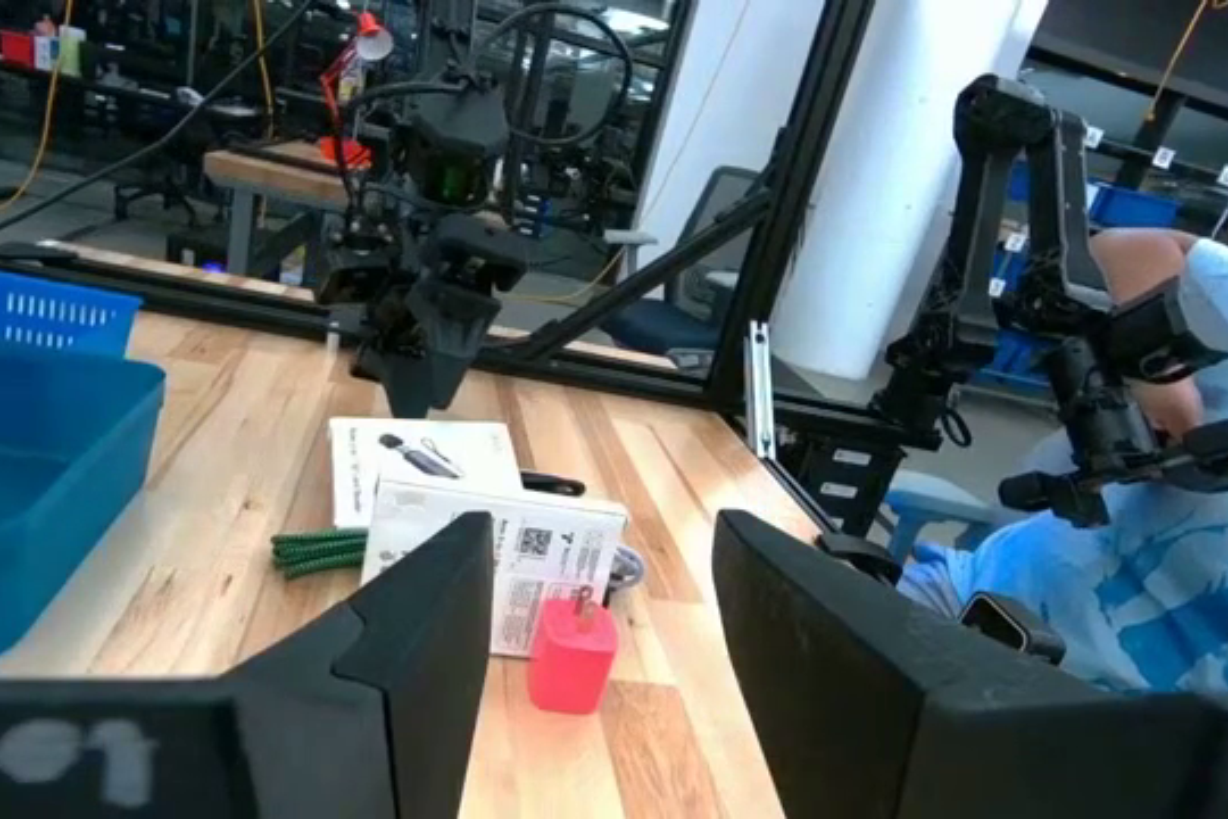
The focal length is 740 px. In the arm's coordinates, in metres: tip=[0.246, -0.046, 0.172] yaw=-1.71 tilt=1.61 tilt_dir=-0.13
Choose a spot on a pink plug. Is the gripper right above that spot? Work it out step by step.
Pink plug: pixel (576, 640)
Going straight down, the gripper lands: below the picture
Gap right in the picture ≈ 0.035 m
Gap up in the picture ≈ 0.180 m
Picture right, in the arm's axes = (cos(yaw), sin(yaw)) = (cos(-1.71), sin(-1.71)) = (-0.139, -0.990)
Picture up, in the arm's axes = (-sin(yaw), cos(yaw)) = (0.990, -0.139)
Move = gap right × picture right + gap up × picture up = 0.035 × (-0.139, -0.990) + 0.180 × (0.990, -0.139) = (0.173, -0.060) m
Target = tip + move = (0.246, -0.046) + (0.173, -0.060) = (0.419, -0.106) m
Distance to move = √(0.173² + (-0.060)²) = 0.183 m
Lined up (within 0.02 m)? 0.183 ≥ 0.02, so no
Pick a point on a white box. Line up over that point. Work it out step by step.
White box: pixel (556, 533)
Going straight down, the gripper lands: below the picture
Gap right in the picture ≈ 0.017 m
Gap up in the picture ≈ 0.200 m
Picture right, in the arm's axes = (cos(yaw), sin(yaw)) = (cos(-1.71), sin(-1.71)) = (-0.139, -0.990)
Picture up, in the arm's axes = (-sin(yaw), cos(yaw)) = (0.990, -0.139)
Move = gap right × picture right + gap up × picture up = 0.017 × (-0.139, -0.990) + 0.200 × (0.990, -0.139) = (0.196, -0.045) m
Target = tip + move = (0.246, -0.046) + (0.196, -0.045) = (0.442, -0.091) m
Distance to move = √(0.196² + (-0.045)²) = 0.201 m
Lined up already (within 0.02 m)? 0.201 ≥ 0.02, so no
